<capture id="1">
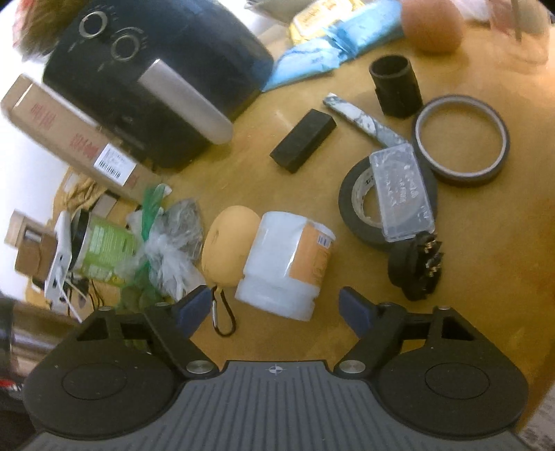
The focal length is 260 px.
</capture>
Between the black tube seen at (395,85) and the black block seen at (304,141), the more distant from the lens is the black block.
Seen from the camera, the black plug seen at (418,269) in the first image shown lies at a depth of 129 mm.
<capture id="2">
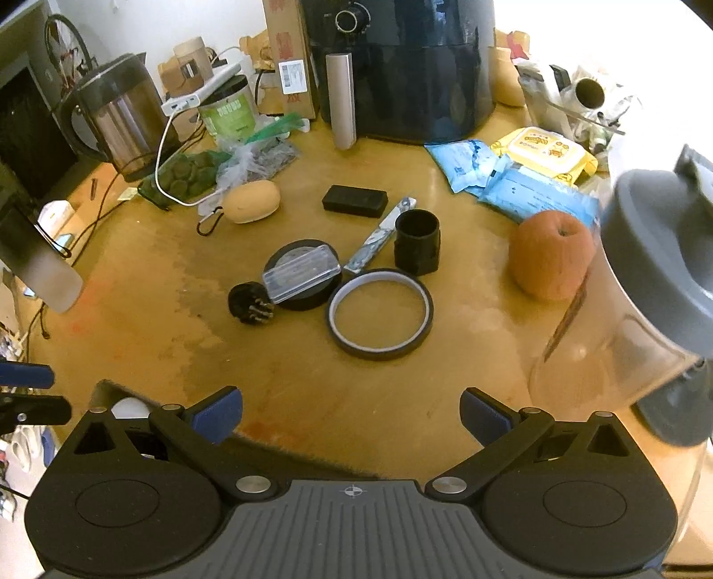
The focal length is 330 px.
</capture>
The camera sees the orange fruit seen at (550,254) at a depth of 226 mm.
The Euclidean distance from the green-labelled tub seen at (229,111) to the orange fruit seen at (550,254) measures 506 mm.
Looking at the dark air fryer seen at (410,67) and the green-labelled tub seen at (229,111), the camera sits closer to the dark air fryer.
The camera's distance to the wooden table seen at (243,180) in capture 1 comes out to 285 mm.
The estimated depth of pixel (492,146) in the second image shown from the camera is 375 mm.
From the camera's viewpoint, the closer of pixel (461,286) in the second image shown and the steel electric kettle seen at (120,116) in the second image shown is pixel (461,286) in the second image shown.
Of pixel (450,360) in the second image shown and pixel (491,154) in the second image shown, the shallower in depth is pixel (450,360) in the second image shown.
